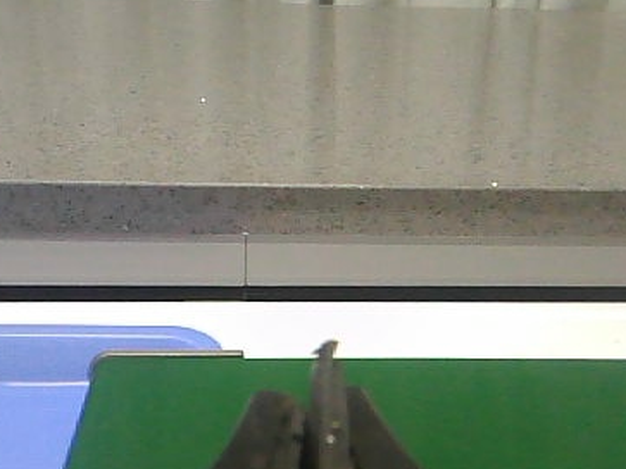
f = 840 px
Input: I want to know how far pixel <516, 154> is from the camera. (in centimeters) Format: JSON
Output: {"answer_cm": 64.7}
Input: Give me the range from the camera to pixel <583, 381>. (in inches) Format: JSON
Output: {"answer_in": 17.0}
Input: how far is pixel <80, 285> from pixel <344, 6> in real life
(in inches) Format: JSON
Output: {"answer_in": 25.7}
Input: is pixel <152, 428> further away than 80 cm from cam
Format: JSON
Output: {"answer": false}
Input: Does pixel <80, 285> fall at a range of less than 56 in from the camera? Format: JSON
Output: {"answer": true}
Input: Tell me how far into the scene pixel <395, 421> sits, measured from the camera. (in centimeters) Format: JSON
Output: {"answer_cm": 39.9}
